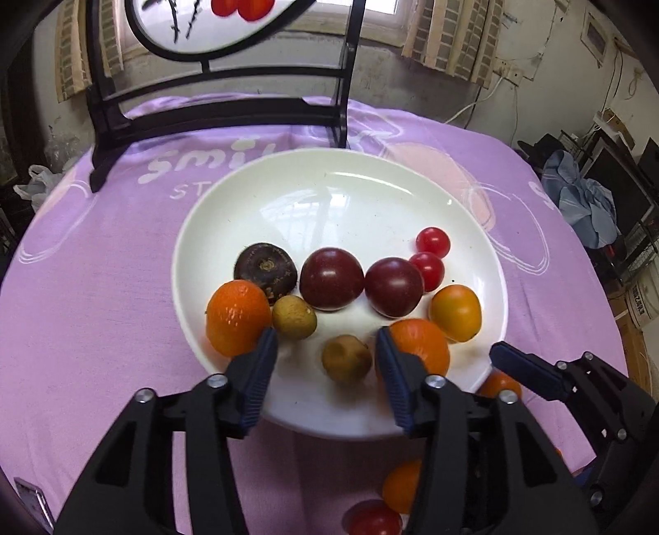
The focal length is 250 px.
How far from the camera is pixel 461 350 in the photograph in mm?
155

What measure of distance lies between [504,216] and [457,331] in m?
0.22

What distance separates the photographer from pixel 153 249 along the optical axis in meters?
0.18

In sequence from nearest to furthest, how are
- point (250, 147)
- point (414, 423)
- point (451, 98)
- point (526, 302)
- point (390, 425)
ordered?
point (414, 423), point (390, 425), point (526, 302), point (250, 147), point (451, 98)

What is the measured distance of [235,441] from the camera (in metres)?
0.12

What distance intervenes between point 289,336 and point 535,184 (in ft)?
1.67

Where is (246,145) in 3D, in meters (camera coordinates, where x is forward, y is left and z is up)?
(0.280, 0.099, 0.159)

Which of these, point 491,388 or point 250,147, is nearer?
point 491,388

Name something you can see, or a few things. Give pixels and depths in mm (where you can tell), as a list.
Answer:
- dark round fruit (266, 269): 156 mm
- yellow fruit (456, 312): 144 mm
- red tomato (373, 519)
- white plate (371, 193): 241 mm

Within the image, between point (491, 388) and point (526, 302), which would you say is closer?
point (491, 388)

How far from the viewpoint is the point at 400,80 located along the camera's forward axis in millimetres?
709

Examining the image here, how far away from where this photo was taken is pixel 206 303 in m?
0.15

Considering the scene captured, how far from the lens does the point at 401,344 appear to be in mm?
120

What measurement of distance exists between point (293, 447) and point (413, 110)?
1.08 m

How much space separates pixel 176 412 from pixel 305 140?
0.32m

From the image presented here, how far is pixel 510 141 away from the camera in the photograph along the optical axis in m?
0.86

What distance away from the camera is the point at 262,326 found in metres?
0.12

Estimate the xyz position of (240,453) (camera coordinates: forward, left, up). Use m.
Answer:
(0.115, 0.050, -0.108)
